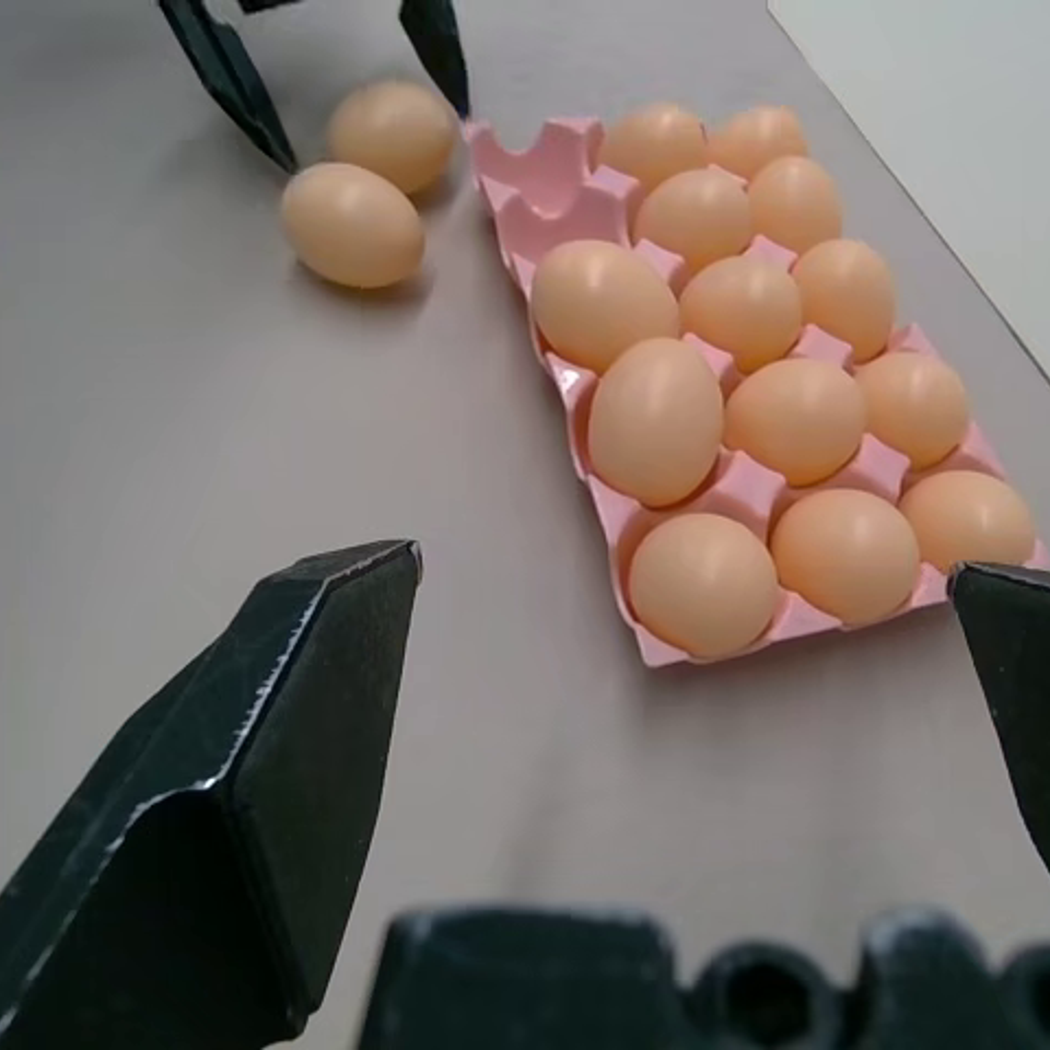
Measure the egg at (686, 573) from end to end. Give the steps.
Real size ≈ 4.0 cm
Opposite edges: (637, 547), (770, 618)
Apparent size = √((770 - 637)² + (618 - 547)²) = 151 px
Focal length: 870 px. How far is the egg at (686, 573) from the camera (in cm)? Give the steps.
Distance = focal length · real size / apparent size = 870 · 4.0 / 151 = 23.0 cm
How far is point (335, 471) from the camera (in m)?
0.262
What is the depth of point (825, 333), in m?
0.297
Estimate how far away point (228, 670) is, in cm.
6.4
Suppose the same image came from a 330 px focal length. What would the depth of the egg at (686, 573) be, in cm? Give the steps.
Distance = focal length · real size / apparent size = 330 · 4.0 / 151 = 8.7 cm
